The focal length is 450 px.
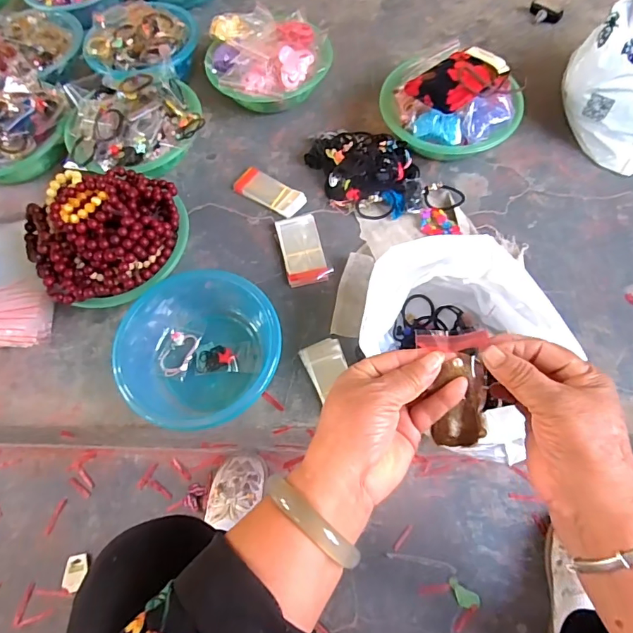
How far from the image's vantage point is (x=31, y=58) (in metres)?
0.88

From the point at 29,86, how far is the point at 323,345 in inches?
28.16

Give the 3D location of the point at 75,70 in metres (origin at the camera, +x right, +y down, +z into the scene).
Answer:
(-0.499, -0.509, 0.930)

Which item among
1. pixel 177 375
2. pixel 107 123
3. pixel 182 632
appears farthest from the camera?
pixel 107 123

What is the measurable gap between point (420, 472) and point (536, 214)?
1.584ft

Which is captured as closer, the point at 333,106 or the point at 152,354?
the point at 152,354

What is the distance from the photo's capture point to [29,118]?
0.79m

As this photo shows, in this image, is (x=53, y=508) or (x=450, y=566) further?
(x=53, y=508)

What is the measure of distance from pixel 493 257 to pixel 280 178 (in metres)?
0.43

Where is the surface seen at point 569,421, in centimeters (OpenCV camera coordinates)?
(15.1, 6.3, 26.9)

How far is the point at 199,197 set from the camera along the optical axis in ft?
2.66

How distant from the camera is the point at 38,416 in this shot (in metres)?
0.65

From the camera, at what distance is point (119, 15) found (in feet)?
3.00

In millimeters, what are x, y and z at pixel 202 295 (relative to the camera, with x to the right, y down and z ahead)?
(-182, -34, 719)

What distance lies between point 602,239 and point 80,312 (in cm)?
85.1

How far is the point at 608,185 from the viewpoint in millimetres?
782

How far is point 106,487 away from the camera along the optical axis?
31.36 inches

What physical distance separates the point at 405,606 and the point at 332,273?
526 millimetres

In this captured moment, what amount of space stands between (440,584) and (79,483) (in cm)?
63.5

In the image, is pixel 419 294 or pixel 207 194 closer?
pixel 419 294

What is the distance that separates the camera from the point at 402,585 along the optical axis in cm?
69.8

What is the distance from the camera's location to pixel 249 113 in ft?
2.87

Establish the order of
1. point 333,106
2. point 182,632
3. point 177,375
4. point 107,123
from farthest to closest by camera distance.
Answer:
1. point 333,106
2. point 107,123
3. point 177,375
4. point 182,632
